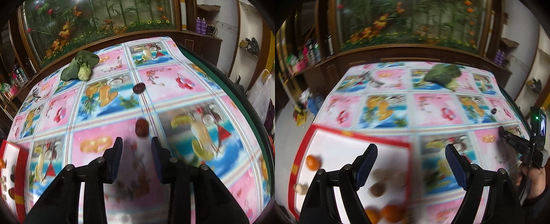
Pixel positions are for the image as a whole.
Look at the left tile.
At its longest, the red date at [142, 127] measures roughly 25 mm.
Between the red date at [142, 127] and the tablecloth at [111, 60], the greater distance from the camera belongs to the tablecloth.
